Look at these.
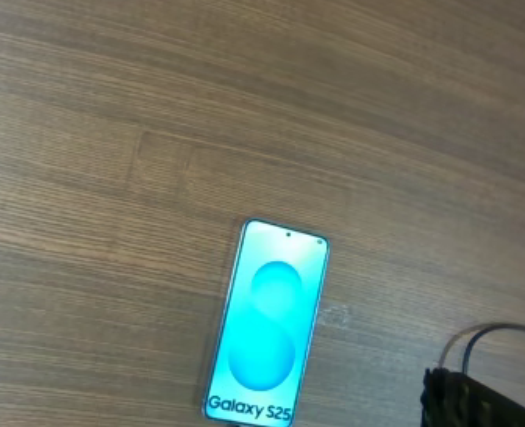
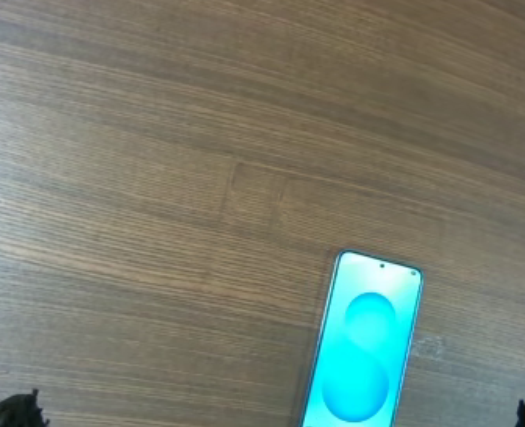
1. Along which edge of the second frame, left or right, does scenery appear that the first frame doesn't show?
left
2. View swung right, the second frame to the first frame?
yes
